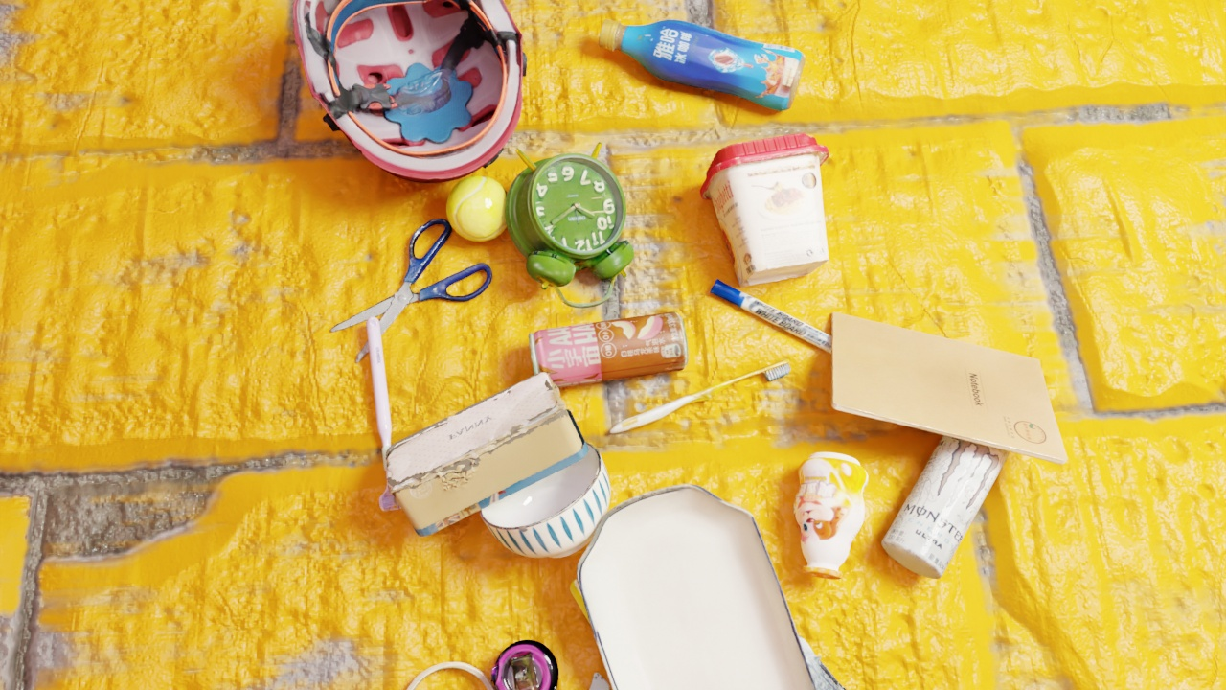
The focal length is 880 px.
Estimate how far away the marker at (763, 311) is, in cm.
87.7
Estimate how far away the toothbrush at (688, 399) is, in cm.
85.0
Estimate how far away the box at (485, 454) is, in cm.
78.2
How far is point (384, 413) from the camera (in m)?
0.825
